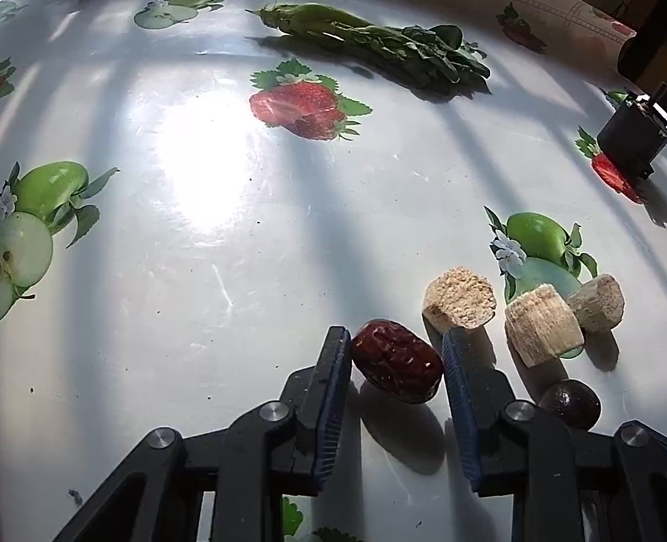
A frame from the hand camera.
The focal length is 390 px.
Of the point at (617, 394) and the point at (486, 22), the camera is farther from the point at (486, 22).
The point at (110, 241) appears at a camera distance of 14.4 centimetres.
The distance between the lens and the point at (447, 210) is 18.7 centimetres.
